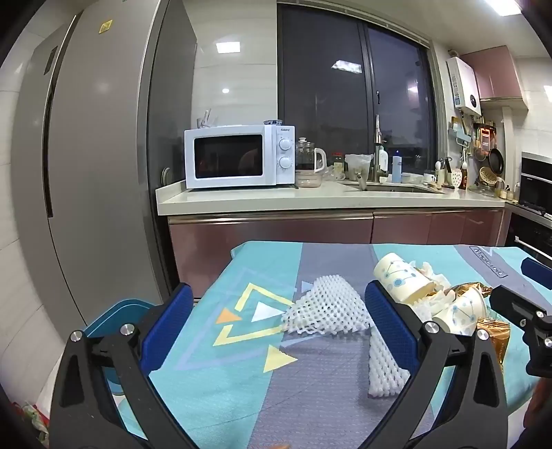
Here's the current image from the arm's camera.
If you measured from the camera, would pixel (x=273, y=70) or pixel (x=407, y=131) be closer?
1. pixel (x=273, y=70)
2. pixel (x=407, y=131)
1.

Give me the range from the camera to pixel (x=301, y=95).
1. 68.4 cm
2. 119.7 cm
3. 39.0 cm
2.

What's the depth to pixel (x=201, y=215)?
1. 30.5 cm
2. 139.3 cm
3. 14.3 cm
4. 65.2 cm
4.

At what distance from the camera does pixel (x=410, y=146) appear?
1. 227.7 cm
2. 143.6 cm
2.

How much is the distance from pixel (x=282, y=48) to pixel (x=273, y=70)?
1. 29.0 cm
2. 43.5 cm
1.

